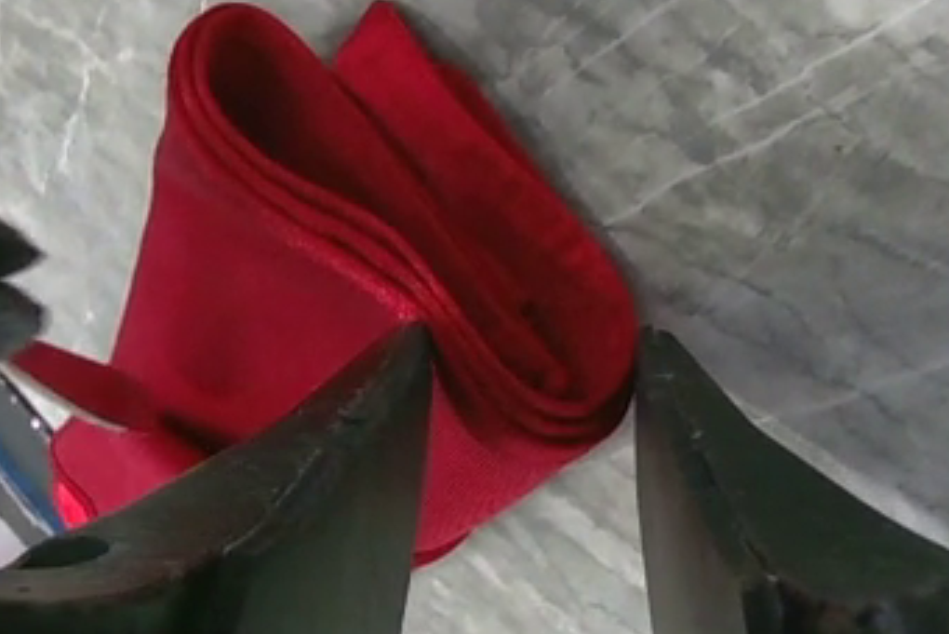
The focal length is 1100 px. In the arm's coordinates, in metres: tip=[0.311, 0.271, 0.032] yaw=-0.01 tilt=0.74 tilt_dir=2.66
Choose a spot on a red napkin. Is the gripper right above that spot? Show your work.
Red napkin: at (350, 199)
Going straight down, the gripper lands at: (526, 356)
Error right in the picture ≈ -0.031 m
Error up in the picture ≈ 0.015 m
Picture right, in the arm's axes = (cos(yaw), sin(yaw)) = (cos(-0.01), sin(-0.01)) = (1.000, -0.010)
Picture up, in the arm's axes = (-sin(yaw), cos(yaw)) = (0.010, 1.000)
Move = error right · picture right + error up · picture up = -0.031 · (1.000, -0.010) + 0.015 · (0.010, 1.000) = (-0.031, 0.015) m
Goal = tip + move = (0.311, 0.271) + (-0.031, 0.015) = (0.280, 0.286) m
Length of the move = √((-0.031)² + 0.015²) = 0.034 m
Lined up (within 0.02 m)? 0.034 ≥ 0.02, so no
